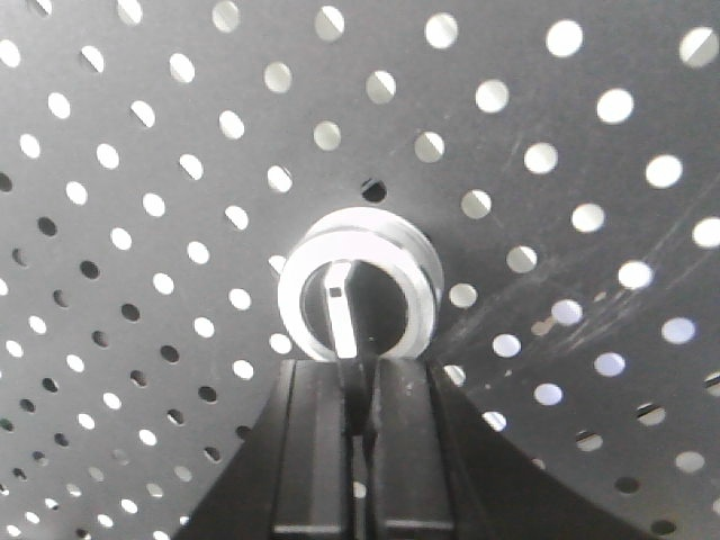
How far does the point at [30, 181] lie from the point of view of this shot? 0.152 metres
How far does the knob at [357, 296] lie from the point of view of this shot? 0.120 metres
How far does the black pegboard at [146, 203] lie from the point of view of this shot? 0.149 metres
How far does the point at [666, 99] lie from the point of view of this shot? 0.111 metres
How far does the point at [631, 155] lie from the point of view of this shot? 0.118 metres
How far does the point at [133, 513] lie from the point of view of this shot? 0.201 metres
